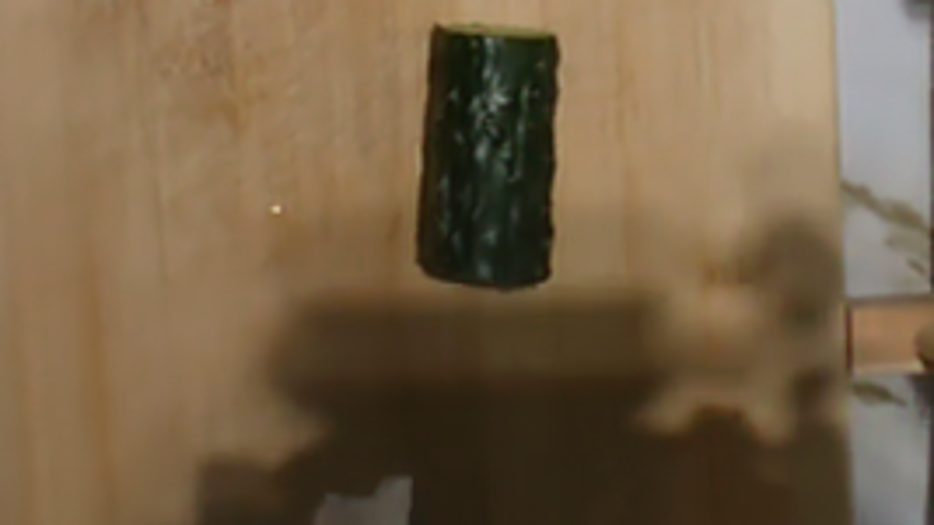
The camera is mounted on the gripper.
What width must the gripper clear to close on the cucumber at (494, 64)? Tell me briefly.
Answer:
My estimate is 3.2 cm.
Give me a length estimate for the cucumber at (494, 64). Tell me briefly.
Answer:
Looks like 6.1 cm.
